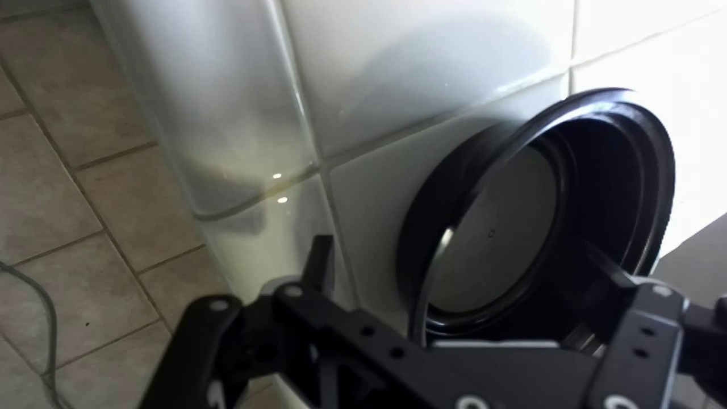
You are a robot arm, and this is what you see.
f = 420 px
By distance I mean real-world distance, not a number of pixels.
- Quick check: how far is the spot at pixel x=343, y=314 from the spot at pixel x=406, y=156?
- Approximately 0.115 meters.
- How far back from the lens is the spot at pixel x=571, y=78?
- Approximately 0.235 meters.
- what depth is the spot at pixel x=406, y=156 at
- Approximately 0.198 meters.
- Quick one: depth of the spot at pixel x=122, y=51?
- Approximately 0.134 meters.
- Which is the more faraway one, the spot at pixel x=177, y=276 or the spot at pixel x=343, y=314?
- The spot at pixel x=177, y=276.
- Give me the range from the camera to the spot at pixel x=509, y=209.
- Approximately 0.248 meters.
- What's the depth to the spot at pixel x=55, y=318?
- Approximately 1.016 meters.
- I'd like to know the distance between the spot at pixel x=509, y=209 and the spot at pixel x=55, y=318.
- Approximately 1.173 meters.
